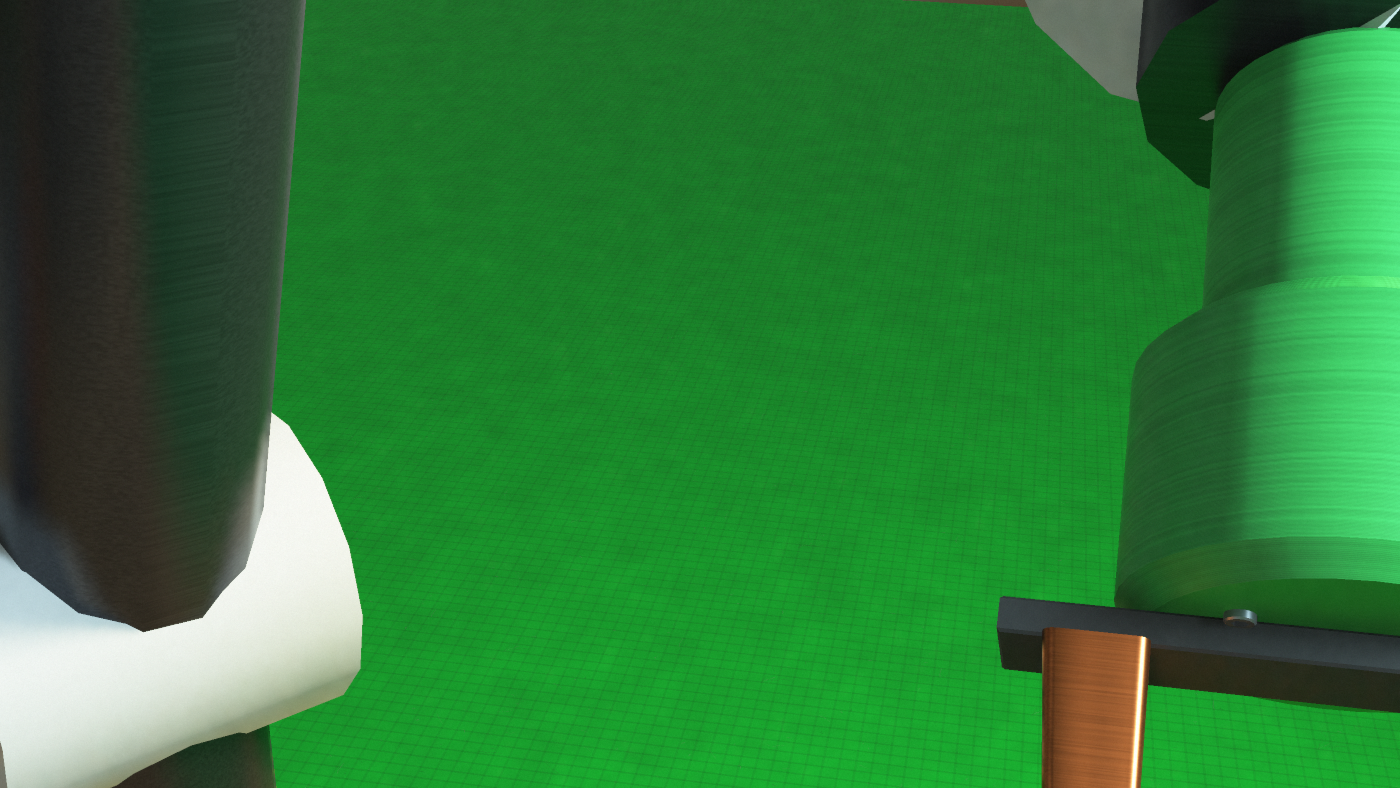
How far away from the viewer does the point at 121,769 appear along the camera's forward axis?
52.3 centimetres

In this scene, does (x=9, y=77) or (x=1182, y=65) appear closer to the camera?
(x=1182, y=65)

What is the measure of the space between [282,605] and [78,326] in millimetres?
133

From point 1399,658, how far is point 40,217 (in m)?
0.306

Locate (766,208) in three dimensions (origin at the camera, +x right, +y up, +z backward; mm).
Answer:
(122, 342, -3240)

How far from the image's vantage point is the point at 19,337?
1.428ft

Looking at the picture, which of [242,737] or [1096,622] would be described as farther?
[242,737]

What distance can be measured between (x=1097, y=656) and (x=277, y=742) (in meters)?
1.630

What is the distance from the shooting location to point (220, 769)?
55.1 centimetres

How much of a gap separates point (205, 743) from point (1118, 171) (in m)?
3.116

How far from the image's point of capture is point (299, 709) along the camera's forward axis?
56.6 centimetres

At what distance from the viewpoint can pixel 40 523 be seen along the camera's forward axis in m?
0.477

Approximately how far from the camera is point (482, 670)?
1.908 metres

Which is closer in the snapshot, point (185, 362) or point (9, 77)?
point (9, 77)

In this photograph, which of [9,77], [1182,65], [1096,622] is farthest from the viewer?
[9,77]

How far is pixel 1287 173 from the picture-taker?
29.2 centimetres

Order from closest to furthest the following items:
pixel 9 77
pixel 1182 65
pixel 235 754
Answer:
pixel 1182 65
pixel 9 77
pixel 235 754

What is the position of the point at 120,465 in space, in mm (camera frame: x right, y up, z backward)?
(-151, -19, -460)

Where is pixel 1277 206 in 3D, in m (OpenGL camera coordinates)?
(0.095, 0.031, -0.290)

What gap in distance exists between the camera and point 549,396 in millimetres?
2520

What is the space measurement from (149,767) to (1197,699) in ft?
5.001

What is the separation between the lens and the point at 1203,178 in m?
0.349

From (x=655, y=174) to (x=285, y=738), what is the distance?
1.819 meters
